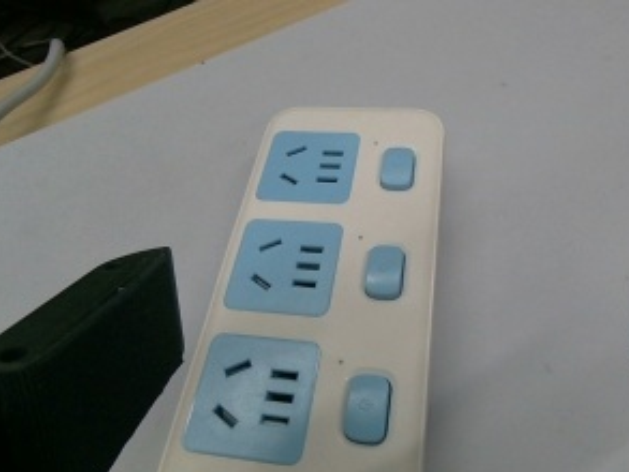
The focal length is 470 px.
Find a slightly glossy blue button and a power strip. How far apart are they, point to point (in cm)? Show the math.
Slightly glossy blue button: at (366, 421), depth ≈ 12.3 cm
Power strip: at (295, 440), depth ≈ 12.4 cm
Gap in the image plane ≈ 2.0 cm
Depth gap = 12.4 − 12.3 = 0.1 cm
Straight-line distance = √(gap in the image plane² + depth gap²) = √(2.0² + 0.1²) = 2.0 cm
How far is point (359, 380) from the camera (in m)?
0.129
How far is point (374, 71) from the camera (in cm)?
23.8
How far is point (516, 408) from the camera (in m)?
0.150
